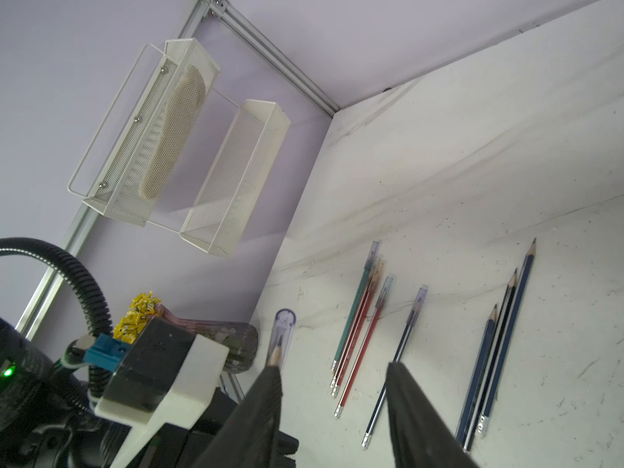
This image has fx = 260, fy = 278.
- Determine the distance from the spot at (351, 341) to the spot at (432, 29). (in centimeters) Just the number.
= 51.9
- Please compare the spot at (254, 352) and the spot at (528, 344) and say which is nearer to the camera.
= spot at (528, 344)
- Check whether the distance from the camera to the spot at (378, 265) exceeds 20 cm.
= yes
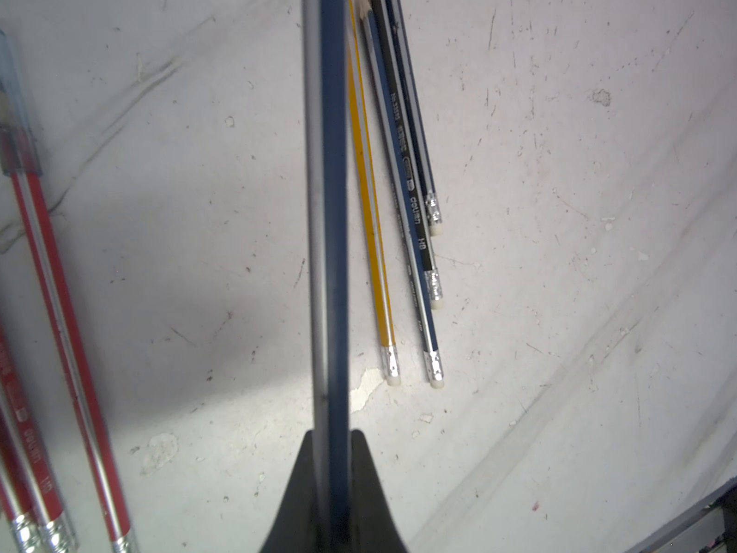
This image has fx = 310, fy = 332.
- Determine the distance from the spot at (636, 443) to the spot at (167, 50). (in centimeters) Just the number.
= 34.3
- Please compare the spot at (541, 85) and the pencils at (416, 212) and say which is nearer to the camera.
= pencils at (416, 212)
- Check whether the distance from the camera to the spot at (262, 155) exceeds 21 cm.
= no
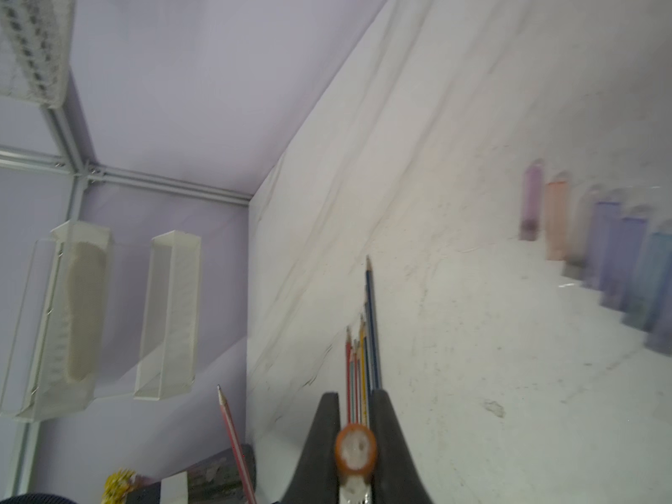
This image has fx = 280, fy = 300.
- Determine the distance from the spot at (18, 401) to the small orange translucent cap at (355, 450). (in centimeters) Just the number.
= 82.0
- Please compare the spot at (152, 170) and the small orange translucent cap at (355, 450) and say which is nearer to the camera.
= small orange translucent cap at (355, 450)
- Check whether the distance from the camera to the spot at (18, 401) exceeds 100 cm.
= no
